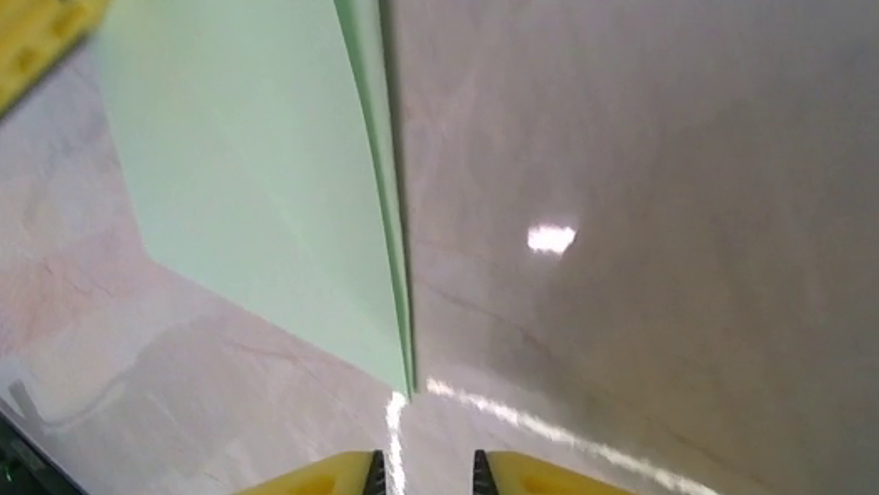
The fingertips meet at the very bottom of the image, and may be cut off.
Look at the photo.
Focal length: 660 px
Q1. Can you confirm the jaws are lined up with the pale green paper at (x=245, y=125) to within 30 millimeters?
A1. no

Q2. How far to go forward till I'm level with the pale green paper at (x=245, y=125)?
A2. 49 millimeters

